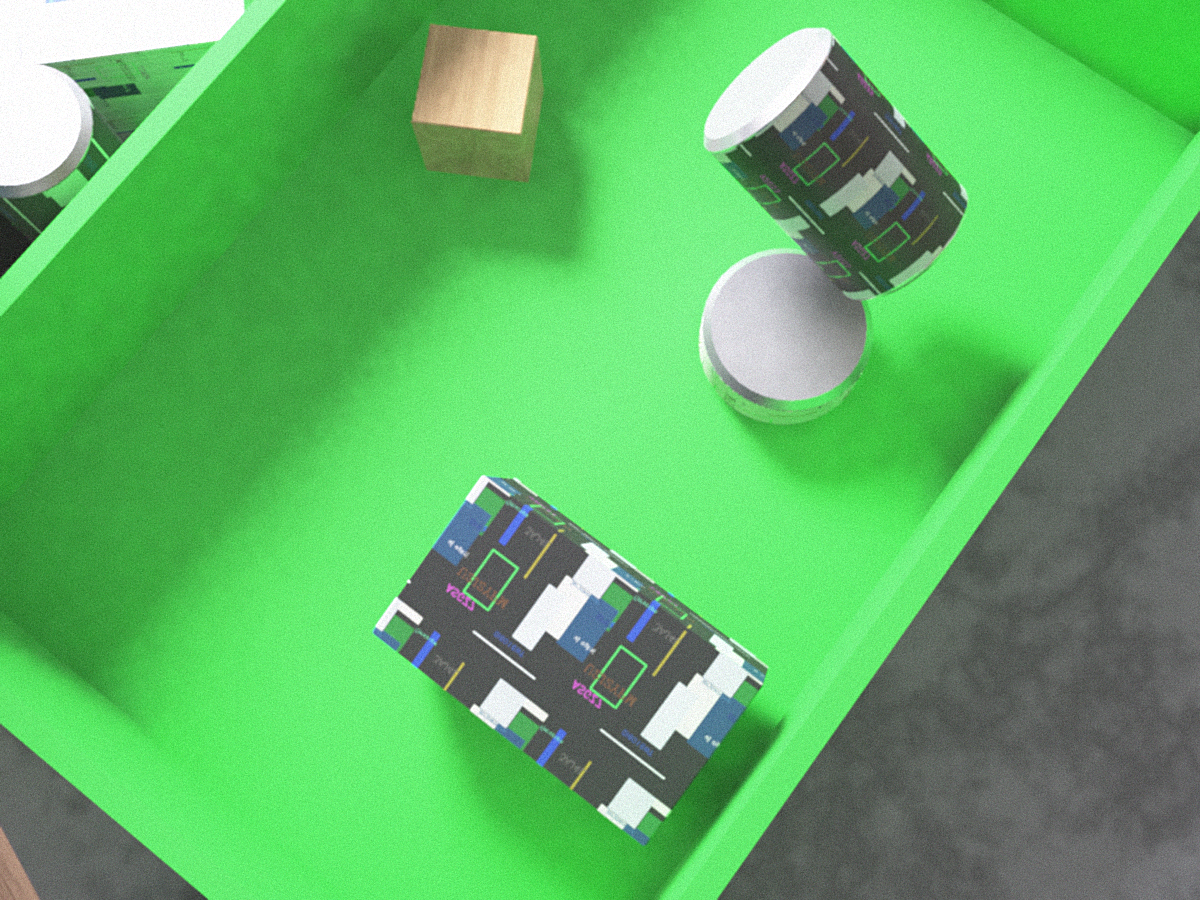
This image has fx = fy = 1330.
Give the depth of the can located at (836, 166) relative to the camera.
58.1 centimeters.
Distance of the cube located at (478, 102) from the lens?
66.7 centimeters.
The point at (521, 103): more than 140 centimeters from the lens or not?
No.
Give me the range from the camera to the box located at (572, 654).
58.4 centimeters.
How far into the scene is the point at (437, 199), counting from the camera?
71.5 centimeters.
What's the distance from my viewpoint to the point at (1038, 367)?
64.3 centimeters.
